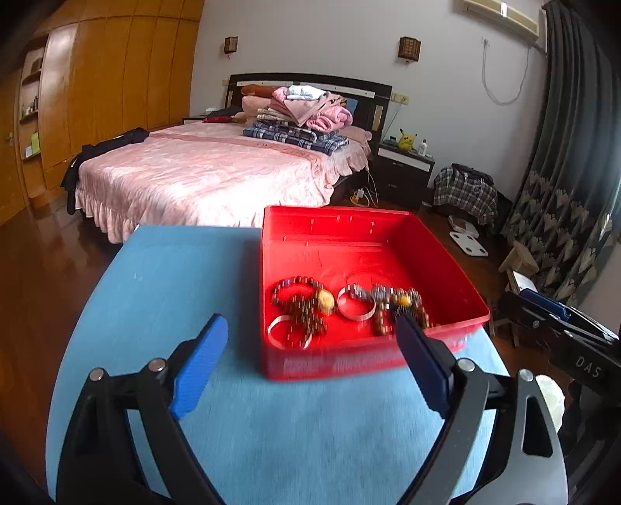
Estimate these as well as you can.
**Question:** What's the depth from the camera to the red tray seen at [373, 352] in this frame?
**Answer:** about 188mm

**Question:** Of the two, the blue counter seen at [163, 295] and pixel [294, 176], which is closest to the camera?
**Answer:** the blue counter seen at [163, 295]

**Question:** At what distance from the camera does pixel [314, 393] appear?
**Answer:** about 197mm

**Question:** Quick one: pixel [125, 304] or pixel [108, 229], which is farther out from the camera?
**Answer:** pixel [108, 229]

